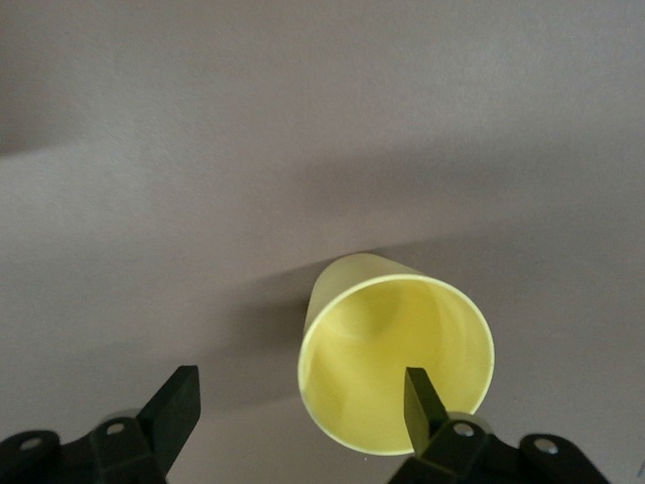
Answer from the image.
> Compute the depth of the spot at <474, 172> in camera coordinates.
Approximately 8.7 in.
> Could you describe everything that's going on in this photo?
A pale yellow cup sits on a plain grey surface with its open end facing the camera. Two black gripper fingers with metal screws reach in from the bottom edge, and one of them overlaps the cup's rim in the view. Soft shadows fall across the otherwise empty surface.
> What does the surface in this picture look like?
It is a plain, smooth grey surface with some soft shadows across it.
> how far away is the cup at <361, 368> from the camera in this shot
Approximately 8.1 in.
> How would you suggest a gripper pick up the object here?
Put one finger inside the cup and the other outside, then gently pinch the wall at the rim and lift.
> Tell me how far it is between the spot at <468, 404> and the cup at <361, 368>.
Approximately 2.5 in.
